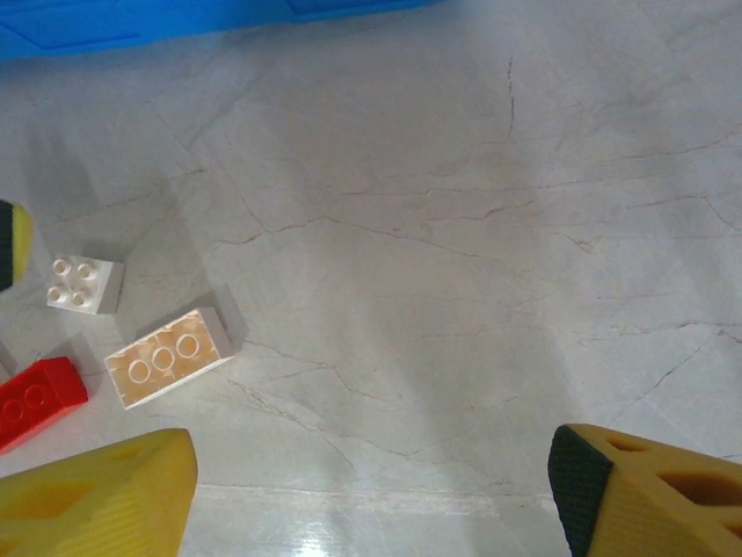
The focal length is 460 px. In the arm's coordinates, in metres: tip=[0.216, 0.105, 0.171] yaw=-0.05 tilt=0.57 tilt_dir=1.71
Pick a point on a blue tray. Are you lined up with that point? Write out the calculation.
Blue tray: at (37, 28)
Spot straight below the gripper: (407, 373)
Gap right in the picture ~ -0.198 m
Gap up in the picture ~ 0.191 m
Picture right, in the arm's axes = (cos(yaw), sin(yaw)) = (cos(-0.05), sin(-0.05)) = (0.999, -0.050)
Picture up, in the arm's axes = (-sin(yaw), cos(yaw)) = (0.050, 0.999)
Move = gap right * picture right + gap up * picture up = -0.198 * (0.999, -0.050) + 0.191 * (0.050, 0.999) = (-0.188, 0.201) m
New position = tip + move = (0.216, 0.105) + (-0.188, 0.201) = (0.028, 0.306) m
Distance to move = sqrt((-0.188)**2 + 0.201**2) = 0.275 m
Lined up (within 0.02 m)? 0.275 >= 0.02, so no
